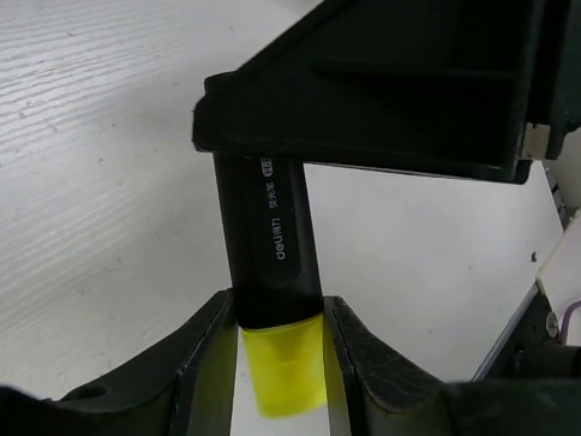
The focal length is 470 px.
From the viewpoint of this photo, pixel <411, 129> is 12 cm away.
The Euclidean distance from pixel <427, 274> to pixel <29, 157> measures 31 cm.
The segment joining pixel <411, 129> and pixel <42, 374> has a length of 19 cm.
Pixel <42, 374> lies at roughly 21 cm from the camera.
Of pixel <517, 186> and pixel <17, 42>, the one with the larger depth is pixel <517, 186>.
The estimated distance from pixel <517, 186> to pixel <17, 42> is 49 cm.
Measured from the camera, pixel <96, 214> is 23 cm away.
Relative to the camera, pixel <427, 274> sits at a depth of 40 cm.
